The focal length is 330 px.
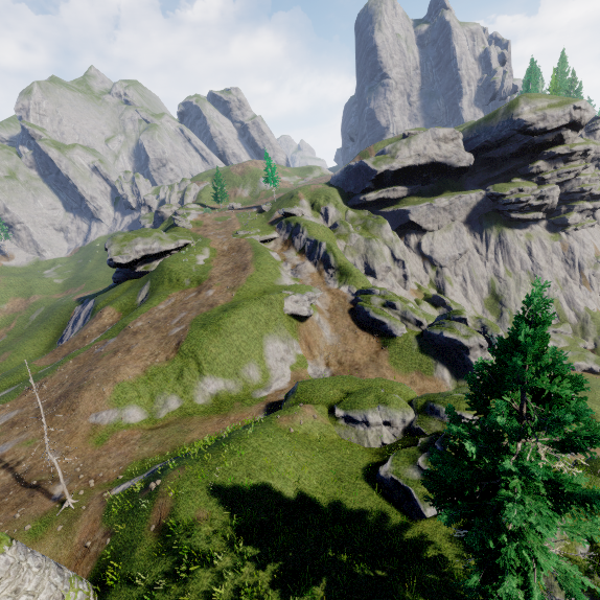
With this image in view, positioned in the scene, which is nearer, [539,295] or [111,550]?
[539,295]

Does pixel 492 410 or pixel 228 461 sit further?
pixel 228 461

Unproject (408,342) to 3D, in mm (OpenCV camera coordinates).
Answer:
(11494, 4478, 35964)

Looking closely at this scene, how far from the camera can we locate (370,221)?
204 ft

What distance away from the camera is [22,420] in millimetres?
27216

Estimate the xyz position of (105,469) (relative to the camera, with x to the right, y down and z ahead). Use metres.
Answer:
(-12.81, 11.12, 21.99)

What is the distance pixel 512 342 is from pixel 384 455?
1493 cm

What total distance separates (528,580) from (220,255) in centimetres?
4853

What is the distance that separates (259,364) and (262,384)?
1.98 m

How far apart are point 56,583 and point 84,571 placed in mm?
3712

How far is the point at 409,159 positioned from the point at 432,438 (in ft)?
189

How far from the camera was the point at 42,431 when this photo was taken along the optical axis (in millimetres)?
25628

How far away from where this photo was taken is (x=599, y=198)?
68.3m

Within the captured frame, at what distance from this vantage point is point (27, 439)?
82.0ft

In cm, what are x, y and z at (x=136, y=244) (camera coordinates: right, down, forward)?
(-2667, -914, 5381)

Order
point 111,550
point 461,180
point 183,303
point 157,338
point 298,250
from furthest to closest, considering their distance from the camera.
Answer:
point 461,180 > point 298,250 > point 183,303 > point 157,338 > point 111,550

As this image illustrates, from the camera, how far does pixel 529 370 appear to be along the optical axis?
28.2 ft

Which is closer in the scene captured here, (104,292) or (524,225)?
(104,292)

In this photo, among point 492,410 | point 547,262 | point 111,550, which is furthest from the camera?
point 547,262

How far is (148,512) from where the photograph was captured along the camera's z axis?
16652mm

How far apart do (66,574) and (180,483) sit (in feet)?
17.0

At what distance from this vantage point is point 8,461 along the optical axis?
23.1 m

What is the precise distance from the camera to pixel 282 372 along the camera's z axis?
109ft
